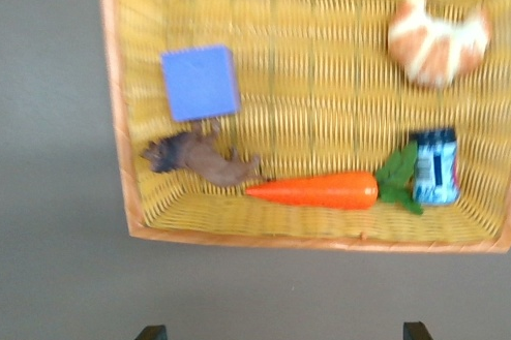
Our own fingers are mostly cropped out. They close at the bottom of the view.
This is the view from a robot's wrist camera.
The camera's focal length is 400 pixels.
How do I get my jaws over to the cube seen at x=200, y=73? Need all three directions.
[A] 91 mm right, 136 mm up and 221 mm forward
[B] 91 mm left, 136 mm down and 221 mm forward
[C] 91 mm right, 136 mm down and 221 mm forward
[D] 91 mm left, 136 mm up and 221 mm forward
[D] 91 mm left, 136 mm up and 221 mm forward
How far is the croissant from the end of the gripper fingers?
[A] 142 mm
[B] 314 mm
[C] 212 mm
[D] 96 mm
[B] 314 mm
Left or right: which way must the jaws travel to line up with the small bottle?
[A] left
[B] right
[B] right
In the approach direction, what's the distance between the fingertips and the carrot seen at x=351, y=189?
[A] 262 mm
[B] 457 mm
[A] 262 mm
How far should the end effector advance along its axis to be level with the small bottle?
[A] 123 mm
[B] 251 mm
[B] 251 mm
How far do I need to slide sideways to line up with the carrot?
[A] 53 mm right
[B] 53 mm left
[A] 53 mm right
Say whether I should move up or down, in my camera's view, to point at the carrot.
[A] down
[B] up
[B] up
